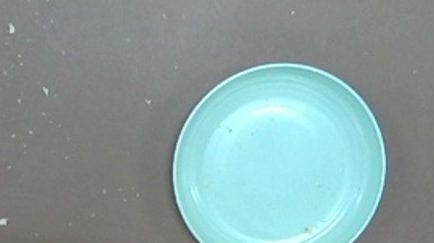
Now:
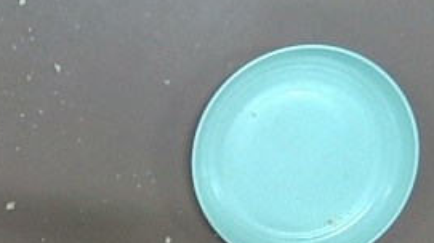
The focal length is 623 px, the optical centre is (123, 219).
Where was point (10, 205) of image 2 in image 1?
[3, 221]
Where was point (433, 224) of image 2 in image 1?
[404, 230]
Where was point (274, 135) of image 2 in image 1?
[250, 148]
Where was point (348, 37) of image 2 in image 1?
[315, 57]
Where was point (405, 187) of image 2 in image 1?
[375, 195]
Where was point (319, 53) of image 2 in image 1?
[288, 71]
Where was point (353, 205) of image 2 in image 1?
[327, 213]
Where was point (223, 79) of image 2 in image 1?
[200, 97]
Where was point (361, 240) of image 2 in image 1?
out of view
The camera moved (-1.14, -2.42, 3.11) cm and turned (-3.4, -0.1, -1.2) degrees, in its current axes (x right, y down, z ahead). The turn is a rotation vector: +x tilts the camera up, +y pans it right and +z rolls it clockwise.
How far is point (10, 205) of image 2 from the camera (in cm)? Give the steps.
Match in image 1: (3, 221)
Lens distortion: small
Without the rotation = (3, 221) rotated by (3.4, 0.1, 1.2) degrees = (4, 181)
Shift in y = 181 - 205 = -24 px
Pixels from centre = 181 - 219 = -38 px
Depth = (focal length * move down - pixels from centre * move ahead) / shift = (623 * (-2.42) - (-38) * 3.11) / (-24) = (-1507.66 - (-118.18)) / (-24) = -1389.48 / (-24) = 57.9 cm
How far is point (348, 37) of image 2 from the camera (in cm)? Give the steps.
Match in image 1: (315, 57)
Lens distortion: small
Without the rotation = (315, 57) rotated by (3.4, 0.1, 1.2) degrees = (323, 21)
Shift in x = 323 - 348 = -25 px
Pixels from centre = 323 - 123 = 200 px
Depth = (focal length * move right - pixels from centre * move ahead) / shift = (623 * (-1.14) - 200 * 3.11) / (-25) = (-710.22 - 622) / (-25) = -1332.22 / (-25) = 53.3 cm
